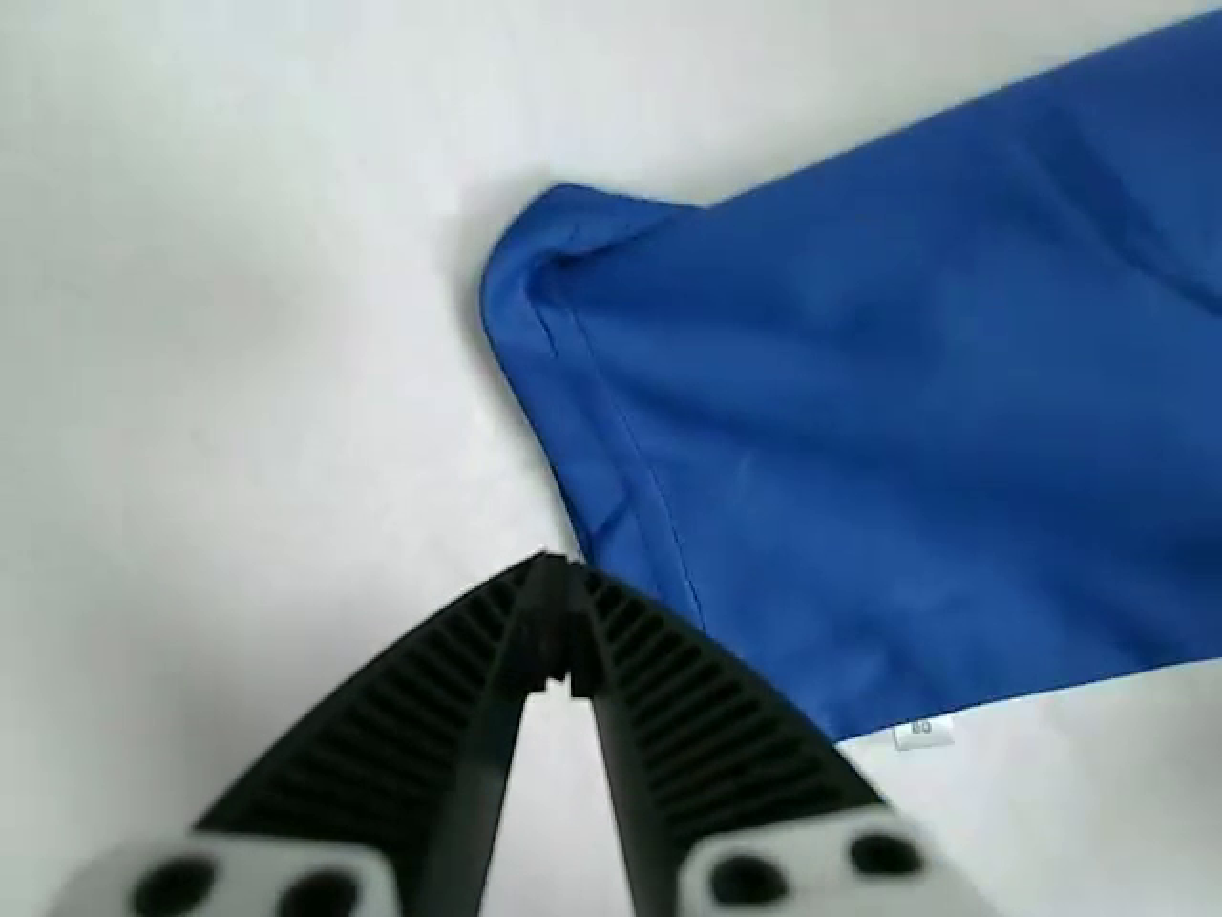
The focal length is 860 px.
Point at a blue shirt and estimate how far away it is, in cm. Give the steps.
Position in the image: (900, 442)
Edge pixels: (848, 154), (994, 700)
Span in pixels = √((994 − 848)² + (700 − 154)²) = 565 px
Actual span ≈ 14.0 cm
Distance from the camera = focal length × actual span ÷ span in pixels = 860 × 14.0 ÷ 565 = 21.3 cm
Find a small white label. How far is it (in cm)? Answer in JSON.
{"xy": [921, 728], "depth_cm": 22.6}
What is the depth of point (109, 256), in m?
0.208
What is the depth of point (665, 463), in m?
0.211
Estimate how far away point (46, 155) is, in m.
0.203
